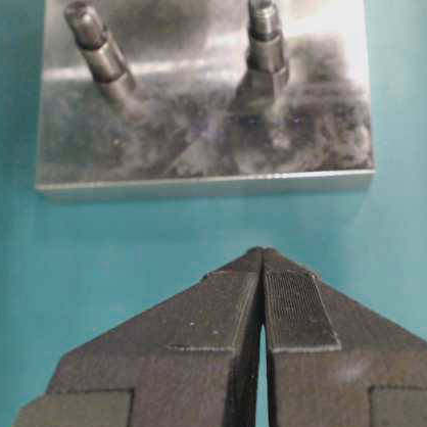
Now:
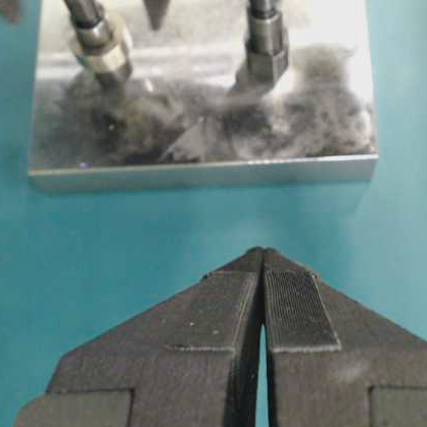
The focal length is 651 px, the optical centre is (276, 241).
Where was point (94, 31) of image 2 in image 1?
[99, 51]
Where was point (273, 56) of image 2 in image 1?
[274, 73]
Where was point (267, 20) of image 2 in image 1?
[268, 42]
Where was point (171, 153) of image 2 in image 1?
[174, 168]
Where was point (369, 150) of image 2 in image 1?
[367, 165]
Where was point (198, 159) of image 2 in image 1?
[201, 174]
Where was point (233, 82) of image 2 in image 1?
[234, 97]
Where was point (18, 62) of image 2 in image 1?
[24, 73]
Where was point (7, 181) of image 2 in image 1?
[16, 192]
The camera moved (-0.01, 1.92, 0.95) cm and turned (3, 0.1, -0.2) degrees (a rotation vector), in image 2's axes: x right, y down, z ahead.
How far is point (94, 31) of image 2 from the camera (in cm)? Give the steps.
Match in image 1: (99, 51)
Lens distortion: small
With the camera's turn undone = (99, 51) rotated by (-3, -0.1, 0.2) degrees = (101, 87)
Disparity in y = 87 - 31 = 56 px
Pixels from centre = 87 - 241 = -154 px
Depth = (focal length * move down - pixels from centre * move ahead) / disparity = (651 * 1.92 - (-154) * 0.95) / 56 = (1249.92 - (-146.3)) / 56 = 1396.22 / 56 = 24.9 cm
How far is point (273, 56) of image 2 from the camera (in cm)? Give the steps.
Match in image 1: (274, 73)
Lens distortion: small
With the camera's turn undone = (274, 73) rotated by (-3, -0.1, 0.2) degrees = (273, 109)
Disparity in y = 109 - 56 = 53 px
Pixels from centre = 109 - 241 = -132 px
Depth = (focal length * move down - pixels from centre * move ahead) / disparity = (651 * 1.92 - (-132) * 0.95) / 53 = (1249.92 - (-125.4)) / 53 = 1375.32 / 53 = 25.9 cm
